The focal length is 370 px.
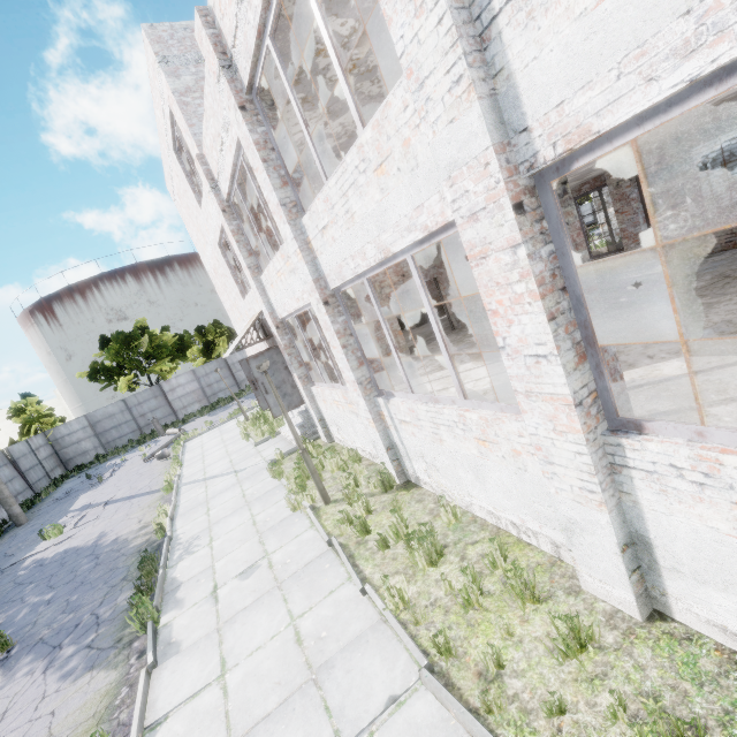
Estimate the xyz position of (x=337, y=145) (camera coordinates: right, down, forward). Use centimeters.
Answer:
(-86, -629, 1040)

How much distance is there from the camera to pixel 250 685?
447 cm

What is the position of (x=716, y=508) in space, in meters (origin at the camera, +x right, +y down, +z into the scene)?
(2.49, 1.00, 2.63)

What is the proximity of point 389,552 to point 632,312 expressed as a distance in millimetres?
7203

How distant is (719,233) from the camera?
9.80m

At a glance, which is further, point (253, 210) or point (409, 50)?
point (253, 210)

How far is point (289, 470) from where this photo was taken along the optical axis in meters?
10.7

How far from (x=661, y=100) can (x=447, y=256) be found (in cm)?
1269

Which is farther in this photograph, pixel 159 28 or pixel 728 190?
pixel 728 190

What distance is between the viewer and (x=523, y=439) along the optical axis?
13.3 feet

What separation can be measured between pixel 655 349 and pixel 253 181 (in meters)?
8.36

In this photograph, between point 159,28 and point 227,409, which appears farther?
point 227,409

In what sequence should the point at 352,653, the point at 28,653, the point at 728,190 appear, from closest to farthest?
the point at 352,653 → the point at 28,653 → the point at 728,190

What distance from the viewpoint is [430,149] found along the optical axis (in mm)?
3148

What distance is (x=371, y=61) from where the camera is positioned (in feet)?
23.9

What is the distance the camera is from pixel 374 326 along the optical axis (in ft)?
42.5

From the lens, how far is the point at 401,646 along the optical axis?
416 centimetres

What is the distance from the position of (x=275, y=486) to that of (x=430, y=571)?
6010mm

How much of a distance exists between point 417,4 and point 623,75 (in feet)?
5.24

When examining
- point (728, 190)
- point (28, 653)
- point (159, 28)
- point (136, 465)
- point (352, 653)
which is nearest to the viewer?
point (352, 653)

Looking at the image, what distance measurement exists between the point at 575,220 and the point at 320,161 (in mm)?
3815

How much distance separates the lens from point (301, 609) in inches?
210

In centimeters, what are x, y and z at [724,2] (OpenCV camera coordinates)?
(160, -164, 165)
